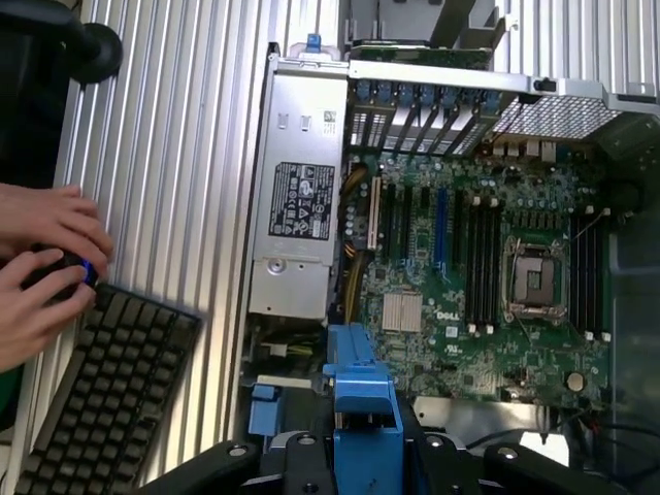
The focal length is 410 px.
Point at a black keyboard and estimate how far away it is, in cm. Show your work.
Location: (104, 382)
Edges: (60, 386), (156, 426)
Size in the image = sqrt((156 - 60)^2 + (426 - 386)^2) = 104 px
True size ≈ 11.9 cm
Depth = focal length * true size / size in the image = 410 * 11.9 / 104 = 46.9 cm
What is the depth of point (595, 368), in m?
0.468
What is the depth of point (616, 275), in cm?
47.5
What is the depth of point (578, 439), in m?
0.464
